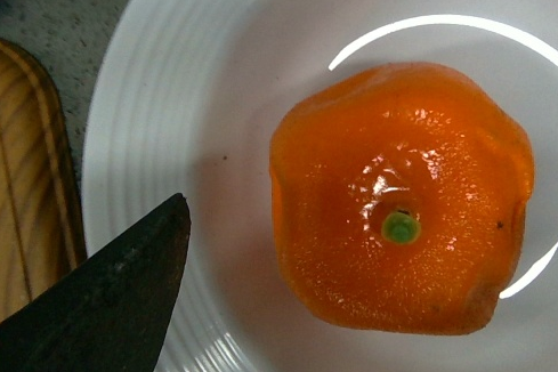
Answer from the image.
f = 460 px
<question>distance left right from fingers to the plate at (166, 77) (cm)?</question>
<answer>Just about 6.0 centimeters to the left.</answer>
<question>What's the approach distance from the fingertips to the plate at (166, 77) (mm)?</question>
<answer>About 47 millimeters along the axis.</answer>
